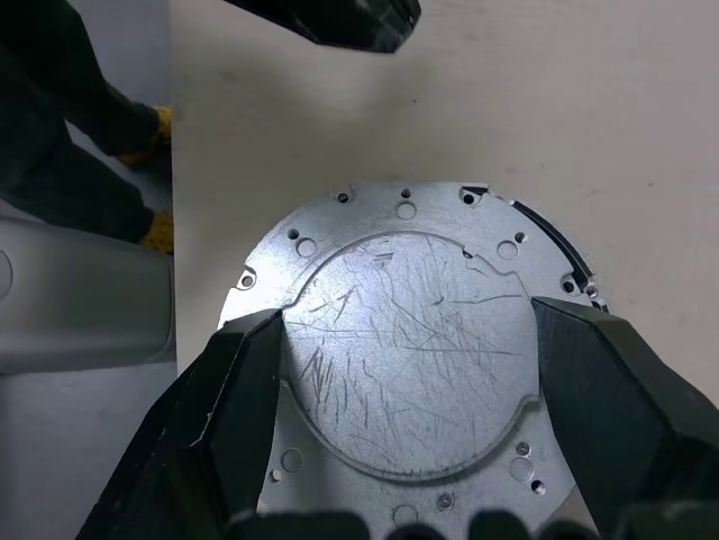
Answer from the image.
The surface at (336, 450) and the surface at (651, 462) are 57 mm apart.
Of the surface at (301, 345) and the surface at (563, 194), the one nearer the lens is the surface at (301, 345).
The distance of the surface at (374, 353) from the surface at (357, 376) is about 6 mm.
